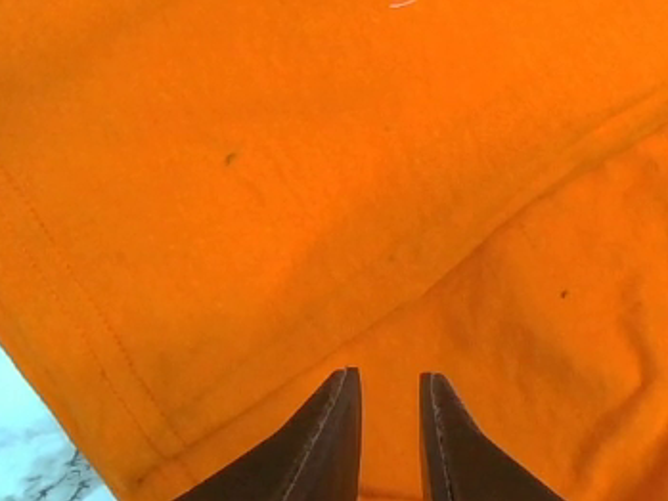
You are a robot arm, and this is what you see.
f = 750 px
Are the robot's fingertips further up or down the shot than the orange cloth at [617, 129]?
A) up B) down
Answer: B)
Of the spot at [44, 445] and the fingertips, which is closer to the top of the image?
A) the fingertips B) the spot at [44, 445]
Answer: A)
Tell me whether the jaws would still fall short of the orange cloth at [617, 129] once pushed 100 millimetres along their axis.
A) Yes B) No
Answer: B)
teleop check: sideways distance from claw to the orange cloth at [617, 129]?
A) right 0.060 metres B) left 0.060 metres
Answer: A)
